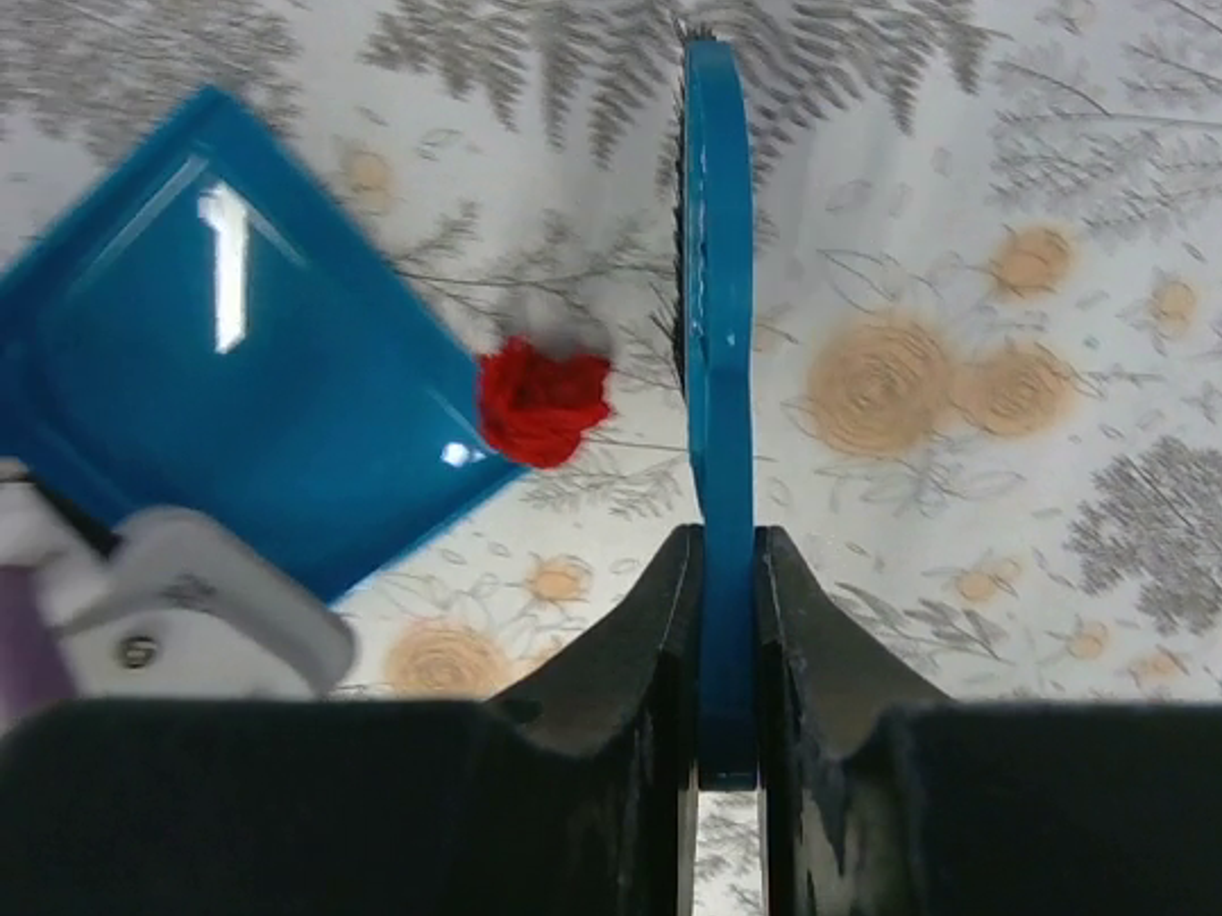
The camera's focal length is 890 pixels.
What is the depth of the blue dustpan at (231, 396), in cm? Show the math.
True span ≈ 12.7 cm
Endpoints: (66, 218), (387, 564)
Span in the image = √((387 − 66)² + (564 − 218)²) = 472 px
Depth = focal length × true span / span in the image = 890 × 12.7 / 472 = 23.9 cm
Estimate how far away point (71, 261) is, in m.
0.24
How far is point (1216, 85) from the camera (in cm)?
23.3
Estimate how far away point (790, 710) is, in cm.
8.0
